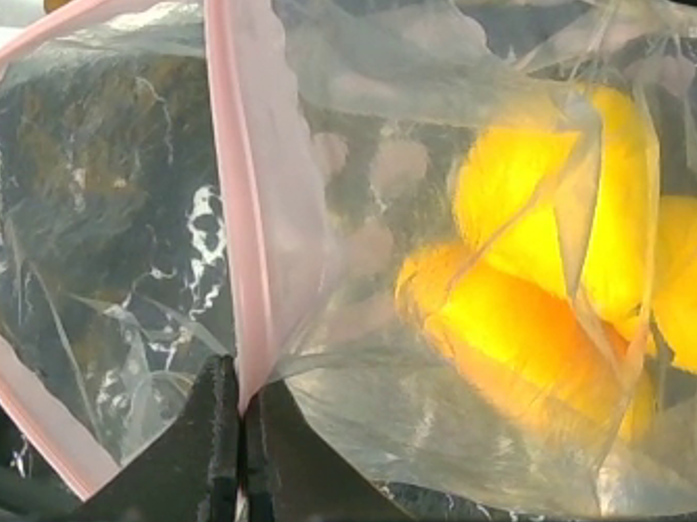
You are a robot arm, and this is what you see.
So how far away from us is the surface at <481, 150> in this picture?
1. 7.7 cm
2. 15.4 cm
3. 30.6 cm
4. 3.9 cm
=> 3
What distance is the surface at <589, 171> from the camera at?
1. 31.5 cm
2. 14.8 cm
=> 1
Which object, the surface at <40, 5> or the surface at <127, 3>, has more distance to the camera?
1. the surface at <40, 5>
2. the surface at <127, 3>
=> 1
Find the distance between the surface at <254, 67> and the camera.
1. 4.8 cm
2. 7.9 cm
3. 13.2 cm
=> 3
